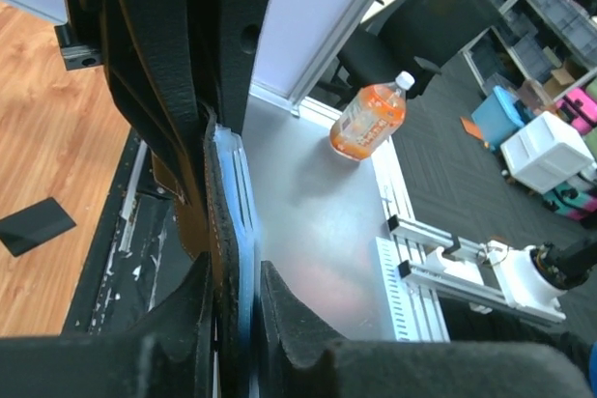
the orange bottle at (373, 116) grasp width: 10.3 cm.
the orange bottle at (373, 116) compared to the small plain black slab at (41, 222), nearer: The small plain black slab.
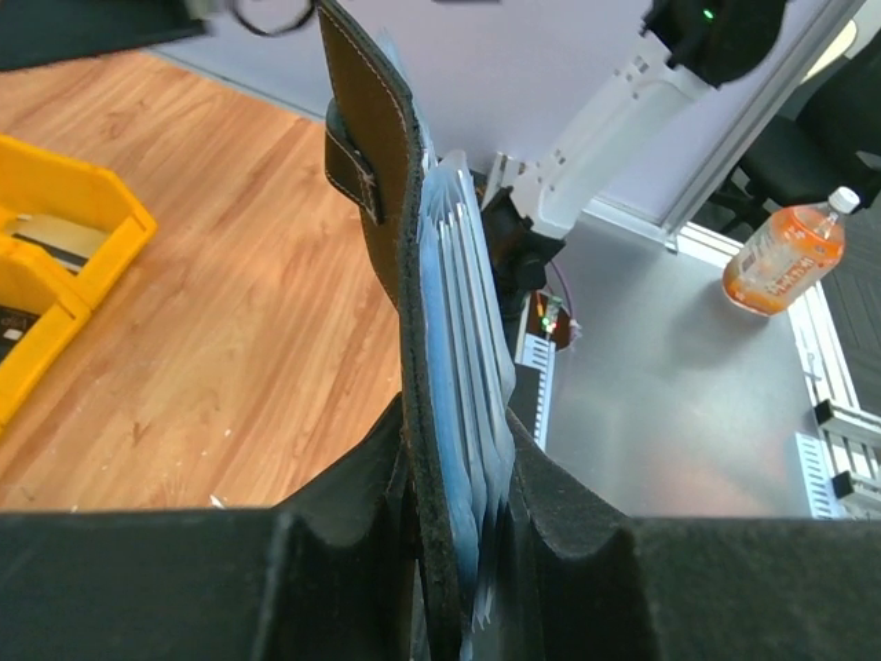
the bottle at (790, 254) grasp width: 10.4 cm.
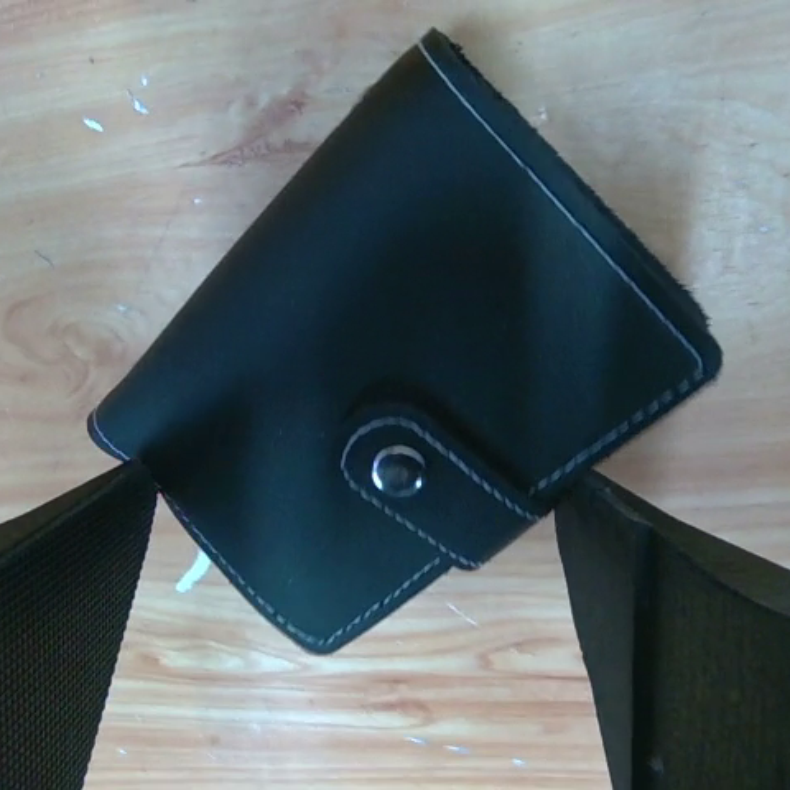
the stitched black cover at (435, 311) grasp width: 7.0 cm.
